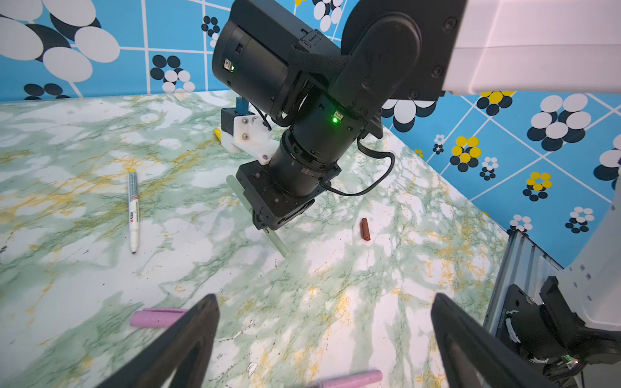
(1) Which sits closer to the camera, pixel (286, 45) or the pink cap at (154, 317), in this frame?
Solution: Pixel (286, 45).
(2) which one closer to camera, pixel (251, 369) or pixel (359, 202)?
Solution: Pixel (251, 369).
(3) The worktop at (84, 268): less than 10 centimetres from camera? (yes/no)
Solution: No.
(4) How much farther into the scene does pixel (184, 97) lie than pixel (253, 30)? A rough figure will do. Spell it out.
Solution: Thirty-two centimetres.
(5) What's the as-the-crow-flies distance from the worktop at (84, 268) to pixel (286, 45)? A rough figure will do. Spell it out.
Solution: Thirty-one centimetres.
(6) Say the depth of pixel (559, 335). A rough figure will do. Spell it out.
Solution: Thirty-one centimetres.
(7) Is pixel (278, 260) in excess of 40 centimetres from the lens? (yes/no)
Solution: No.
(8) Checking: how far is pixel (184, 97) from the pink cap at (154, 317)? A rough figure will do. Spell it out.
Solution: Forty-two centimetres.
